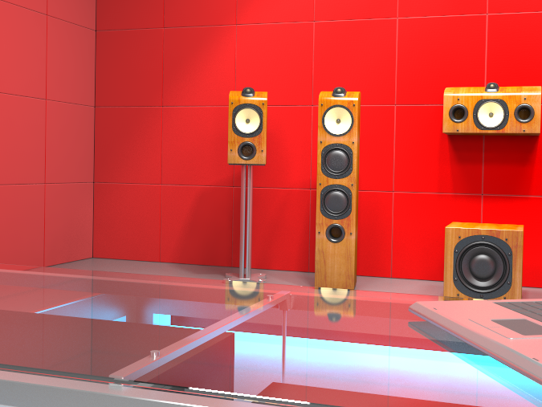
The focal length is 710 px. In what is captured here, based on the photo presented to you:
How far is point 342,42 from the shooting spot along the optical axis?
13.6 ft

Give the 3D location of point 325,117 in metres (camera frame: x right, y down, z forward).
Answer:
(0.28, -0.44, 3.63)

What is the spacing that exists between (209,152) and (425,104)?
4.51 feet

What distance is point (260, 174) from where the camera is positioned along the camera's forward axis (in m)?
4.36

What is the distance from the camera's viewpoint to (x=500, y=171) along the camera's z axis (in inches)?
152

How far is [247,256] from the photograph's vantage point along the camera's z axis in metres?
3.87

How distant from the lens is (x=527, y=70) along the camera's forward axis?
3.80m

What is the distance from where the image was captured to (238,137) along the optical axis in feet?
12.4

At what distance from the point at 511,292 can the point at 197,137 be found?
7.08 feet

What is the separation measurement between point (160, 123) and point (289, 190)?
0.97 m

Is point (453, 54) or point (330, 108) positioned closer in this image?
point (330, 108)

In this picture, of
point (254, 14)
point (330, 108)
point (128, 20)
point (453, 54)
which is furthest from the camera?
point (128, 20)

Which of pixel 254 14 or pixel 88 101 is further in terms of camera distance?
pixel 88 101

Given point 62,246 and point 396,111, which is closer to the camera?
point 396,111

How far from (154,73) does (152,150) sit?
0.49 meters

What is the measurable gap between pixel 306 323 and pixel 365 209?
10.8ft

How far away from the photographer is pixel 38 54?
4.19 m

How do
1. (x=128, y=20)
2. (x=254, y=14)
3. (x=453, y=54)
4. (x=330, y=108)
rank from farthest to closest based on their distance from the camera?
(x=128, y=20), (x=254, y=14), (x=453, y=54), (x=330, y=108)

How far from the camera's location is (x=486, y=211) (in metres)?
3.91

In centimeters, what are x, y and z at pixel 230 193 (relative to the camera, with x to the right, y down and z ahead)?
(-25, -7, 443)

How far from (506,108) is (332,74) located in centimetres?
105

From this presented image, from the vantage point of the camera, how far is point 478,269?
3343 mm

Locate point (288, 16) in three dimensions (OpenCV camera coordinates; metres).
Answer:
(0.11, -1.13, 4.25)
